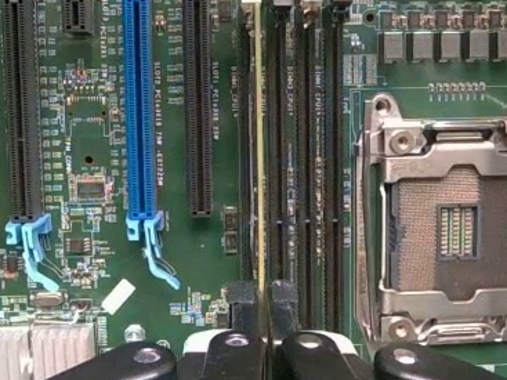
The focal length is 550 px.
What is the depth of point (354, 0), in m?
0.20
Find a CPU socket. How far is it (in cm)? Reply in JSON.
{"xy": [455, 195], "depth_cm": 20.0}
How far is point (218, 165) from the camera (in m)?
0.20
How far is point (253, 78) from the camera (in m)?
0.19
